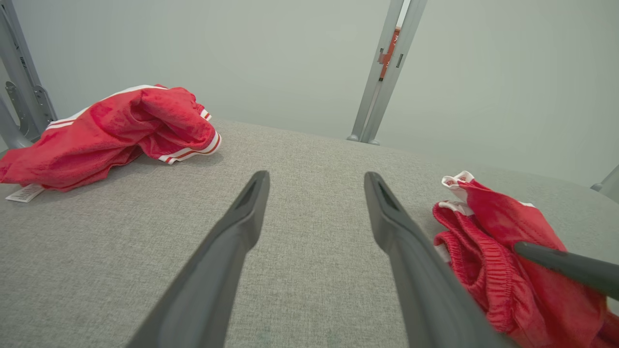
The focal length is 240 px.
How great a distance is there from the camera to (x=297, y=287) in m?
0.193

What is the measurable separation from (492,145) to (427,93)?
1.033 feet

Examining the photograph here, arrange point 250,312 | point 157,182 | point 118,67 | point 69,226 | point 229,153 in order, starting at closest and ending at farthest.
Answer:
1. point 250,312
2. point 69,226
3. point 157,182
4. point 229,153
5. point 118,67

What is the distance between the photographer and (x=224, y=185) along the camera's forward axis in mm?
273

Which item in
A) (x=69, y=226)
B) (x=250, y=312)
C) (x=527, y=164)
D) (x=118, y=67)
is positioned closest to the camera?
(x=250, y=312)

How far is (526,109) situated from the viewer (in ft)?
2.277

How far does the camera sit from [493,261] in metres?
0.185

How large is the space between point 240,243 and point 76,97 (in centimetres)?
95.5

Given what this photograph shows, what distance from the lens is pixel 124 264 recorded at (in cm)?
18.5

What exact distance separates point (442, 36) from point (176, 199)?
69.6cm

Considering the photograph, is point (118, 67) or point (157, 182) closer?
point (157, 182)

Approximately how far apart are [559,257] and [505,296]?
0.046m

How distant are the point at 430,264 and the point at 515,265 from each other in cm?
19.1

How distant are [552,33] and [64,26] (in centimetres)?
128.0

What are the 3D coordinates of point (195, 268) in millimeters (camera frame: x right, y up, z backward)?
(-30, -27, -62)

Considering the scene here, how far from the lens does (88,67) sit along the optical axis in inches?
25.46

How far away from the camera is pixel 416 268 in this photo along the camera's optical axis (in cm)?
6.3

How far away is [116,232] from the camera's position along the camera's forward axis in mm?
206

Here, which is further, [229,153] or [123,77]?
[123,77]

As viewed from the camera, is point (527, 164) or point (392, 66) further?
point (527, 164)

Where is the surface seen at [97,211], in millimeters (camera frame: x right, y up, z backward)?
(-202, -44, -220)

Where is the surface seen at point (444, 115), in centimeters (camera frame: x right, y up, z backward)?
(41.0, 15.3, -71.1)

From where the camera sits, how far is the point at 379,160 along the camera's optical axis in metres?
0.390
